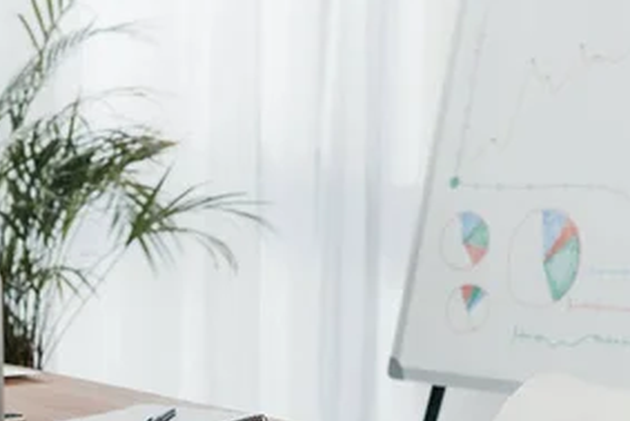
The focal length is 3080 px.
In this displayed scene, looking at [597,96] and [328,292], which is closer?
[597,96]

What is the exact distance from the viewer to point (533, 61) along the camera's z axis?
610cm

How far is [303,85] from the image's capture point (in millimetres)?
7440

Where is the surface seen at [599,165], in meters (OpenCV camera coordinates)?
(0.55, -0.09, 5.93)

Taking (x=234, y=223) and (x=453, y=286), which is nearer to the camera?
(x=453, y=286)

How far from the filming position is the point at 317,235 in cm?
751

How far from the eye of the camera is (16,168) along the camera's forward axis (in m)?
6.13

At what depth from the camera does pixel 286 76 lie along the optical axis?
24.5 feet

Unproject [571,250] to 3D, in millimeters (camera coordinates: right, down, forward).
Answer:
(491, 77, 5933)

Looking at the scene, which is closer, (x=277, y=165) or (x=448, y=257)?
(x=448, y=257)

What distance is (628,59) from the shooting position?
5902 mm

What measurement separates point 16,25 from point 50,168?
30.1 inches

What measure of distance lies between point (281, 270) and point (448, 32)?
2.49 feet

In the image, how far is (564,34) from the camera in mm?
6049

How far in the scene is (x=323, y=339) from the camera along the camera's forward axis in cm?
755

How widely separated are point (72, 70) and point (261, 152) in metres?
0.64

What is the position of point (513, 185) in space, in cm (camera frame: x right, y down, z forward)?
(39, -5, 608)

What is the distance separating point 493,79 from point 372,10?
132 cm

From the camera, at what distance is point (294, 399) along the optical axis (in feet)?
24.7

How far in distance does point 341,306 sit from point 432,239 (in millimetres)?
1375

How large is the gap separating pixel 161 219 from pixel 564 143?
95cm
